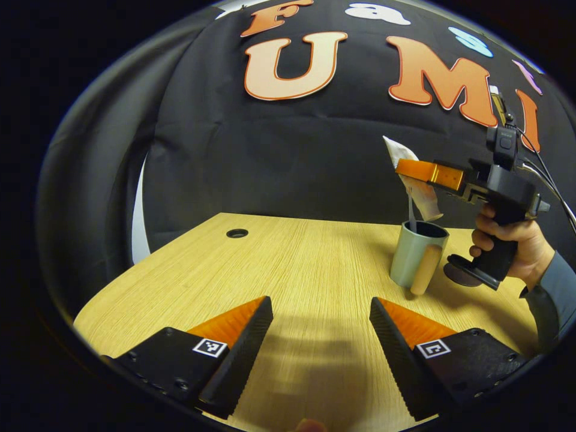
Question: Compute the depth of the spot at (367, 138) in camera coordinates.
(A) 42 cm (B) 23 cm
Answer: A

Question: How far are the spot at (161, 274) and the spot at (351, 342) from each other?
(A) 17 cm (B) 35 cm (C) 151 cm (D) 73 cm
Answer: B

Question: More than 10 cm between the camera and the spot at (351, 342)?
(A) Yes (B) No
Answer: A

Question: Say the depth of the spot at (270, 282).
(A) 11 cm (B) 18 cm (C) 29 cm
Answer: C

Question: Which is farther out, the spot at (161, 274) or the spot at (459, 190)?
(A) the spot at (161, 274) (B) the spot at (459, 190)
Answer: A

